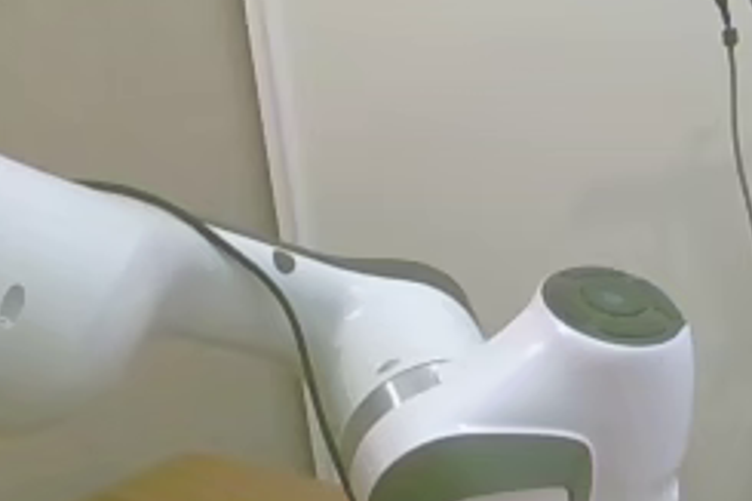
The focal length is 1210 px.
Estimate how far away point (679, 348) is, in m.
0.565
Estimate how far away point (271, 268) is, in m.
0.600
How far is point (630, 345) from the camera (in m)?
0.547
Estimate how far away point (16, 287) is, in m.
0.430
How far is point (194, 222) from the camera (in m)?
0.582
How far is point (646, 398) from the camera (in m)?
0.559
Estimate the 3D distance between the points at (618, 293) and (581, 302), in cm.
2.4
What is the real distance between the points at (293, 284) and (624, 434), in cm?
17.9
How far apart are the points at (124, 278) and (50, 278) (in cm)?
3.3
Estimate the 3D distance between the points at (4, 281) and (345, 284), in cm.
23.4
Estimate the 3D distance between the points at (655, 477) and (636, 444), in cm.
2.9
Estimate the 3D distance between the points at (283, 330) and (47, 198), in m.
0.190
